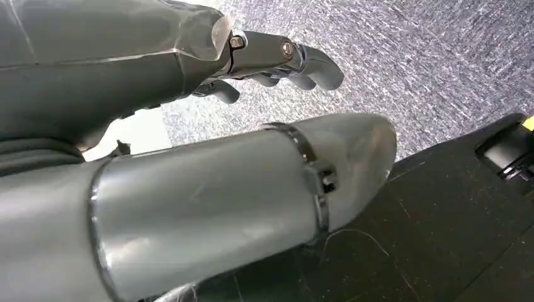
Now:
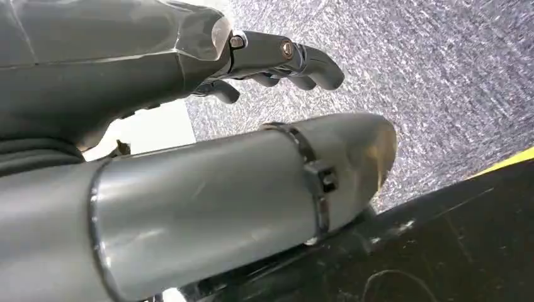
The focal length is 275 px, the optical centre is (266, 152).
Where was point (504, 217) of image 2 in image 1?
[436, 183]
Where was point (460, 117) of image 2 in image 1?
[427, 123]
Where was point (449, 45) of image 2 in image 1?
[407, 60]
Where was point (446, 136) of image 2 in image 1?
[419, 142]
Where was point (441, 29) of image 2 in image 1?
[398, 47]
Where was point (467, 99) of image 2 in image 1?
[431, 106]
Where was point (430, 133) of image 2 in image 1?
[404, 141]
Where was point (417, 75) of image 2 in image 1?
[384, 89]
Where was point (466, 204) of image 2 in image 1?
[405, 176]
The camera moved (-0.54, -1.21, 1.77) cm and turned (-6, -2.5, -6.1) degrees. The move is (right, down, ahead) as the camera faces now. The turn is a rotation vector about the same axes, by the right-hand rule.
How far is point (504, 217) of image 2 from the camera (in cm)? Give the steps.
Match in image 1: (436, 183)
Lens distortion: small
Corrected for the turn = (436, 183) rotated by (6, 2.5, 6.1) degrees = (448, 173)
Shift in x = 448 - 504 = -56 px
Pixels from centre = 448 - 266 = 182 px
Depth = (focal length × move right - pixels from centre × move ahead) / shift = (275 × (-0.54) - 182 × 1.77) / (-56) = (-148.5 - 322.14) / (-56) = -470.64 / (-56) = 8.4 cm
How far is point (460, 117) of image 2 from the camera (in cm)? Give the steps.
Match in image 1: (427, 123)
Lens distortion: small
Corrected for the turn = (427, 123) rotated by (6, 2.5, 6.1) degrees = (450, 111)
Shift in x = 450 - 460 = -10 px
Pixels from centre = 450 - 266 = 184 px
Depth = (focal length × move right - pixels from centre × move ahead) / shift = (275 × (-0.54) - 184 × 1.77) / (-10) = (-148.5 - 325.68) / (-10) = -474.18 / (-10) = 47.4 cm
